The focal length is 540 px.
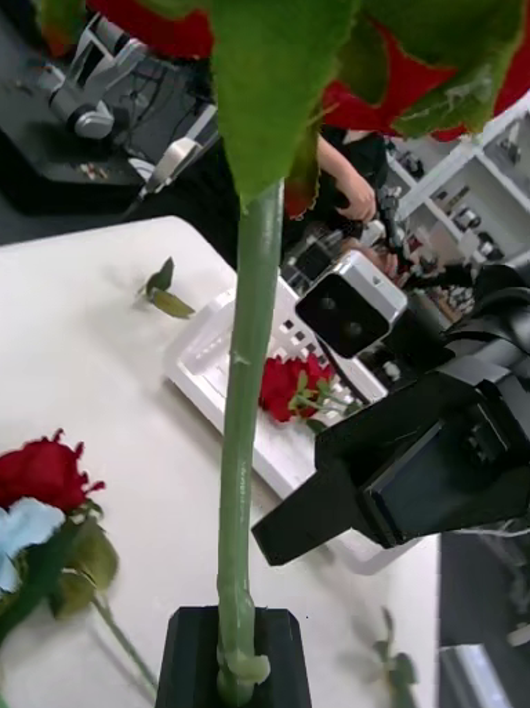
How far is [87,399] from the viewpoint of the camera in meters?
0.547

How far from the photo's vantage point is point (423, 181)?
5.113 meters

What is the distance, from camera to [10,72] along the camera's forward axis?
2.657m

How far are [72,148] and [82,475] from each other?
2.085m

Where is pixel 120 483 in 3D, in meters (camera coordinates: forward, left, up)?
(0.508, 0.137, -0.124)

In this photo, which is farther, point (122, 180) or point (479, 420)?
point (122, 180)

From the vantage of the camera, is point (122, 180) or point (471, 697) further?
point (122, 180)

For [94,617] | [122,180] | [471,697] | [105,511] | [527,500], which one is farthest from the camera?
[122,180]

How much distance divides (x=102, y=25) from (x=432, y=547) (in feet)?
6.629

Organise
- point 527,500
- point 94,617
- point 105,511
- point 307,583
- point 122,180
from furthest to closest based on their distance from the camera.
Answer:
point 122,180 → point 307,583 → point 105,511 → point 94,617 → point 527,500

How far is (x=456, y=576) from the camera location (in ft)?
8.440

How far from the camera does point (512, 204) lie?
195.29 inches

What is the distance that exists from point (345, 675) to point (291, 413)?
318mm

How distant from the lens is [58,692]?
35.4 centimetres

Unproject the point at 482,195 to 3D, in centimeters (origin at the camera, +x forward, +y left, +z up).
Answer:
(503.9, -198.7, 145.7)

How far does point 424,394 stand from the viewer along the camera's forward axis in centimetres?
22.7

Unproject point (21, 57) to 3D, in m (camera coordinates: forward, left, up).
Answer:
(2.862, 1.328, 1.624)

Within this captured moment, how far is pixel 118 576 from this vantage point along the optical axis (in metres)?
0.442

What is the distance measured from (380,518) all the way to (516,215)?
5.409 meters

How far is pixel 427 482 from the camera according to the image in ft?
0.686

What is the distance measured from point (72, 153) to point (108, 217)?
1.061 feet

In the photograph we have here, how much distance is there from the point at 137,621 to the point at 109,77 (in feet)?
6.947

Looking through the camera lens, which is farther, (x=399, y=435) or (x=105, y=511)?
(x=105, y=511)
